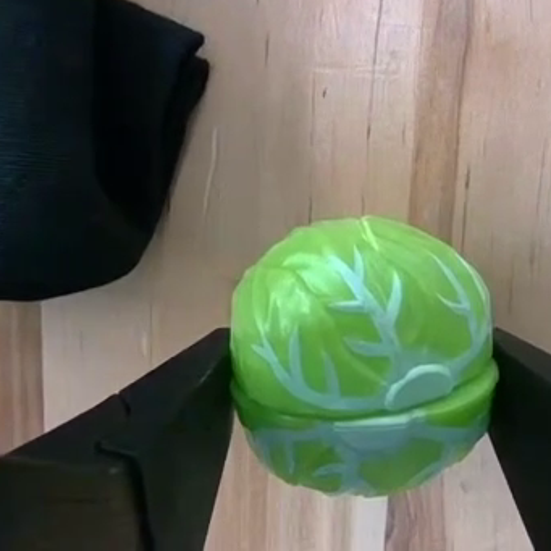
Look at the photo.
> Is the light green cabbage ball's width under 2 cm? Yes or no?
No
> Please report the distance between the lens and the light green cabbage ball.
7.6 cm
